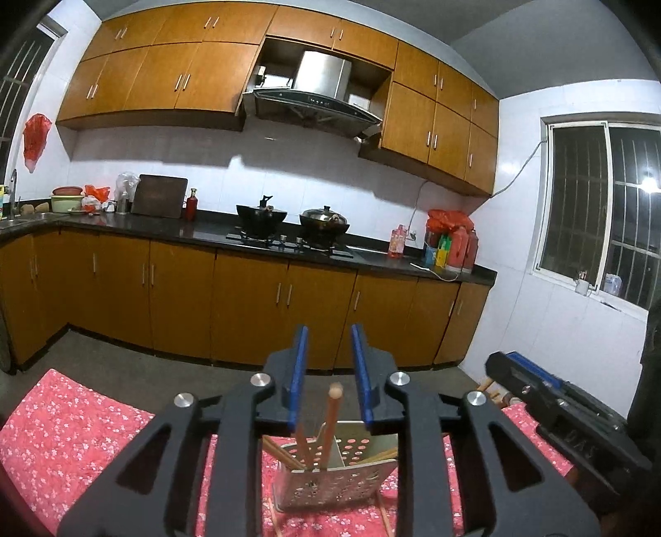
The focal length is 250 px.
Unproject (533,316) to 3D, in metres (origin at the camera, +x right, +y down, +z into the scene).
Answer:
(1.394, 0.322, 1.299)

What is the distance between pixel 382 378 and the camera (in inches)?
3.52

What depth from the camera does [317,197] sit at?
179.4cm

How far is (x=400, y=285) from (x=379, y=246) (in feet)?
1.89

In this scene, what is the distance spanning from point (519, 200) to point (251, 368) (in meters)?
2.23

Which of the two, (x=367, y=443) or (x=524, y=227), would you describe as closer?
(x=367, y=443)

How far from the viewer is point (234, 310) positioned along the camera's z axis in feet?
4.17

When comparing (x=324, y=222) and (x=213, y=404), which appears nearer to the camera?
(x=213, y=404)

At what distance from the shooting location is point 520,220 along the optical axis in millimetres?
1484

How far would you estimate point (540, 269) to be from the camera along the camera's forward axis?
135.7 cm

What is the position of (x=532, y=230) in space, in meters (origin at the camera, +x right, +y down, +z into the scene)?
(1.457, -0.279, 1.380)

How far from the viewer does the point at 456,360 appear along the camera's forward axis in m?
1.83

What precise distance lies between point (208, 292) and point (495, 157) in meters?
2.37

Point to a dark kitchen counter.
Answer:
(206, 231)

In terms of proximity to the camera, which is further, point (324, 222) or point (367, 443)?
point (324, 222)

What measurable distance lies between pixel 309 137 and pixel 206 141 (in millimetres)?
756

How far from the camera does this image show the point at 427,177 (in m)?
1.88

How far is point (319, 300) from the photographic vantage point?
137.6 cm
